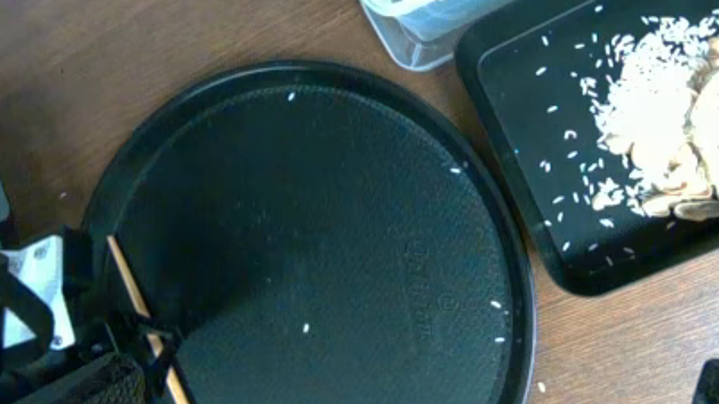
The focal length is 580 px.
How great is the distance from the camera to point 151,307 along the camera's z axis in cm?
48.5

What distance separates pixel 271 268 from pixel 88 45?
0.841 feet

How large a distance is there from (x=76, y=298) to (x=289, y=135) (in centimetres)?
17.8

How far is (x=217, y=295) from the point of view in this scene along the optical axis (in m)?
0.465

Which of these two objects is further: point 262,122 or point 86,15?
point 86,15

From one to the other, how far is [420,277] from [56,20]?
15.43 inches

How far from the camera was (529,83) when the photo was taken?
1.271 feet

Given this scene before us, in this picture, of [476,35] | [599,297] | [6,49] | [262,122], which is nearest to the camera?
[599,297]

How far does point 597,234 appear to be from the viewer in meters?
0.372

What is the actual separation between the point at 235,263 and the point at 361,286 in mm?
103

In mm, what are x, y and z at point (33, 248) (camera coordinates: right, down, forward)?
(-205, 29, 390)

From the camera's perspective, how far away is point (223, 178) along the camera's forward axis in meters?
0.464

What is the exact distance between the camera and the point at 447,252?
404mm

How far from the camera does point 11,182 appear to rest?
53.8 centimetres

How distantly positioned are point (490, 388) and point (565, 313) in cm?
7.2

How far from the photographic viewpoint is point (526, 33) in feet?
1.274

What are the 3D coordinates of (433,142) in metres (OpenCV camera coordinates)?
(0.053, -0.042, 0.408)

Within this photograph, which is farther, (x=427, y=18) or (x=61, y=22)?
(x=61, y=22)

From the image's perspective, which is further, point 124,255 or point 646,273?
point 124,255

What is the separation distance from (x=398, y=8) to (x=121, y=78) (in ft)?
0.949

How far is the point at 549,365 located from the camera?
1.261 feet

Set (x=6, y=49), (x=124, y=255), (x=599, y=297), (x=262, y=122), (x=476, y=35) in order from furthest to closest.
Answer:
(x=6, y=49) > (x=124, y=255) > (x=262, y=122) > (x=476, y=35) > (x=599, y=297)

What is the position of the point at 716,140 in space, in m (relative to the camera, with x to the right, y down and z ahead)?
(0.221, -0.037, 0.338)
